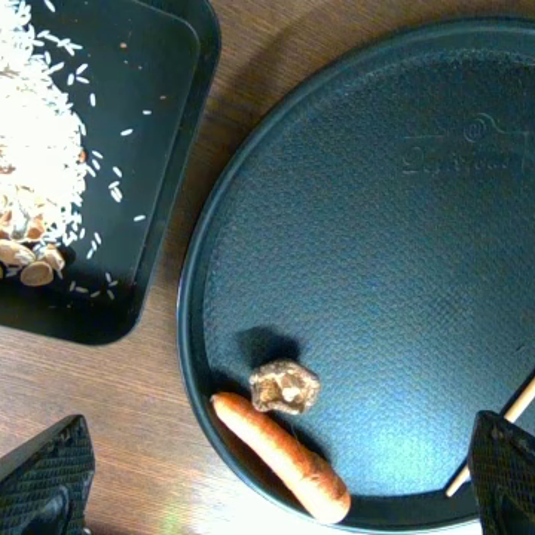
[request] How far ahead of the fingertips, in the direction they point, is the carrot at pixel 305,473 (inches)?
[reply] roughly 6.4 in
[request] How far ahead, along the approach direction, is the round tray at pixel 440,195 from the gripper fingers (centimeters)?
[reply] roughly 22.5 cm
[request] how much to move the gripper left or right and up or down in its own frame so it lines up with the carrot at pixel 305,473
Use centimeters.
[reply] right by 1.4 cm and down by 19.7 cm
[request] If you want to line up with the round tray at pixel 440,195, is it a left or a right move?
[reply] right
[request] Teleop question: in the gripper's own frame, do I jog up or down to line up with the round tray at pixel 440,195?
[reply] down
